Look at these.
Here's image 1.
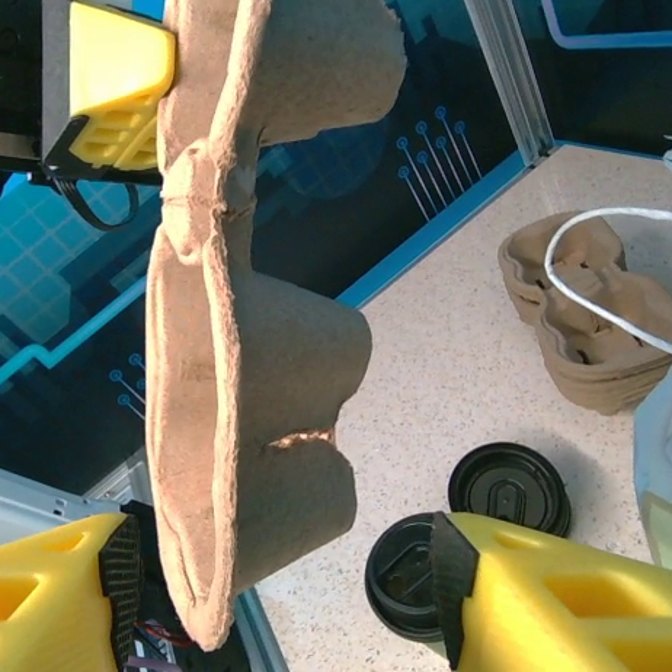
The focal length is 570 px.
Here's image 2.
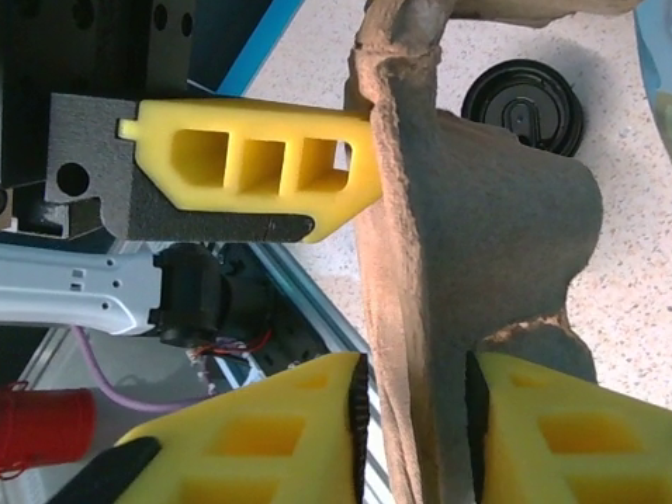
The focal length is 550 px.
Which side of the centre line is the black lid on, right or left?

right

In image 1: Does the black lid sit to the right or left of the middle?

right

